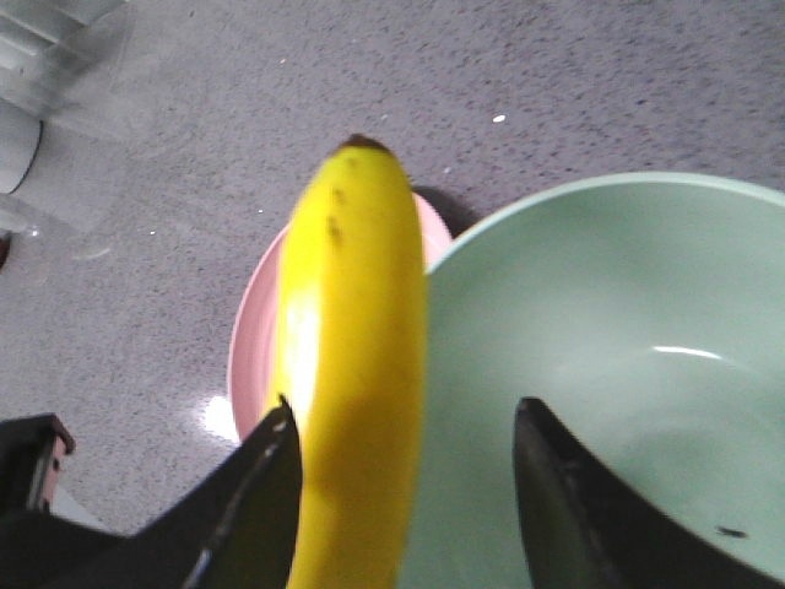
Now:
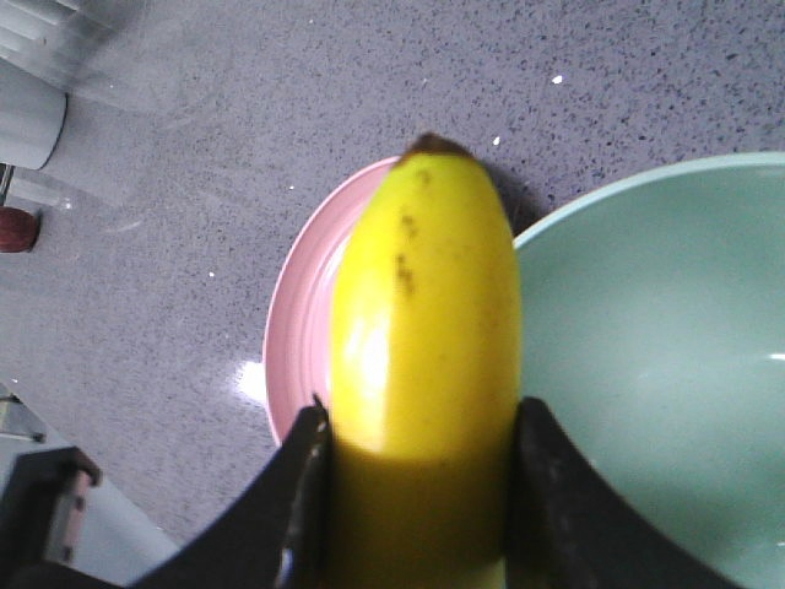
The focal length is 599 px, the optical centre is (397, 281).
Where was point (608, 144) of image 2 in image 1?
[541, 174]
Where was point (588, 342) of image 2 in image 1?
[512, 339]
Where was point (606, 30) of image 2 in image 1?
[540, 77]
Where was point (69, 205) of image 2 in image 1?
[36, 232]
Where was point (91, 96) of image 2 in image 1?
[66, 124]
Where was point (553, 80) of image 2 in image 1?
[496, 119]
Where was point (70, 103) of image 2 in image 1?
[45, 131]
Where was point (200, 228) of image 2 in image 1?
[170, 250]
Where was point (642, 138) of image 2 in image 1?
[568, 169]
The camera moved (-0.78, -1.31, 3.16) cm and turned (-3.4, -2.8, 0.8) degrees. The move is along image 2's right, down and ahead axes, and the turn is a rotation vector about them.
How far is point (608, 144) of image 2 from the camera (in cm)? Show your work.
In image 1: (541, 174)
Lens distortion: small
With the camera's turn undone = (541, 174) rotated by (3.4, 2.8, -0.8) degrees = (573, 133)
Parallax in x = 573 - 608 = -35 px
Pixels from centre = 573 - 397 = 176 px
Depth = (focal length * move right - pixels from centre * move ahead) / parallax = (599 * (-0.78) - 176 * 3.16) / (-35) = (-467.22 - 556.16) / (-35) = -1023.38 / (-35) = 29.2 cm
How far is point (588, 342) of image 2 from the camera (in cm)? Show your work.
In image 1: (512, 339)
Lens distortion: small
With the camera's turn undone = (512, 339) rotated by (3.4, 2.8, -0.8) degrees = (543, 302)
Parallax in x = 543 - 588 = -45 px
Pixels from centre = 543 - 397 = 146 px
Depth = (focal length * move right - pixels from centre * move ahead) / parallax = (599 * (-0.78) - 146 * 3.16) / (-45) = (-467.22 - 461.36) / (-45) = -928.58 / (-45) = 20.6 cm
